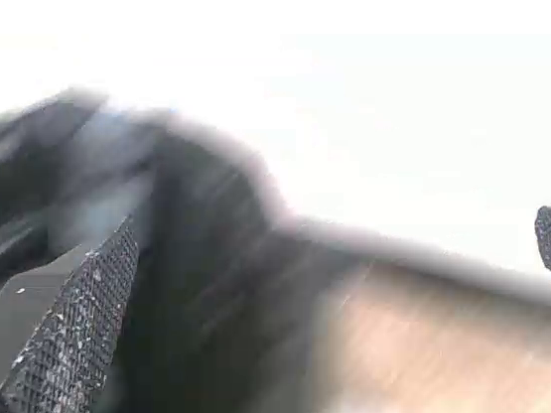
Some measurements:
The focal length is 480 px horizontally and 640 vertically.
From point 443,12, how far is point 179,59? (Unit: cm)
29.3
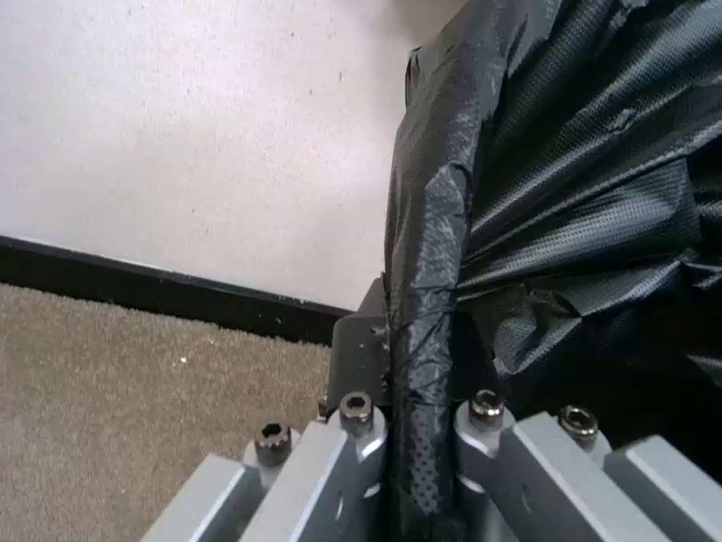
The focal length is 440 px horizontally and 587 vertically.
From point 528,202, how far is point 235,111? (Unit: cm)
35.6
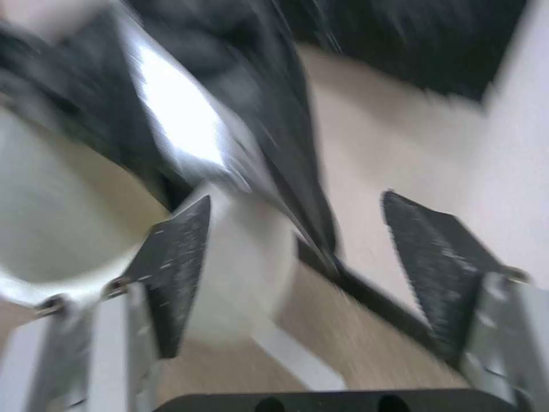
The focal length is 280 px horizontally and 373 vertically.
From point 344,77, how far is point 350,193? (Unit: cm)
17.1
